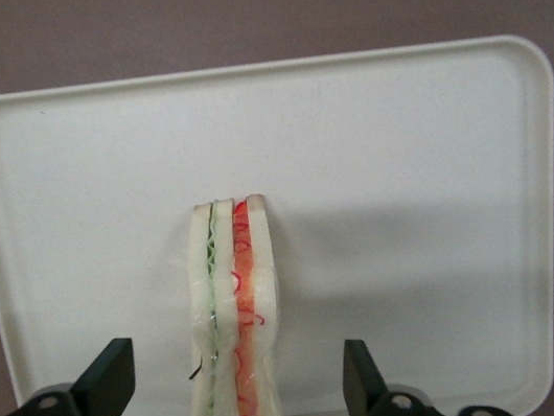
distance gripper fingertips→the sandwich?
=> 2 inches
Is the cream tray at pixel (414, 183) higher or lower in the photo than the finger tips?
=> higher
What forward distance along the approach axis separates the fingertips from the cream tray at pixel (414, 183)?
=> 5 inches
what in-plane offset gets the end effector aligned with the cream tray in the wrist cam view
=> 4 inches to the right / 2 inches up
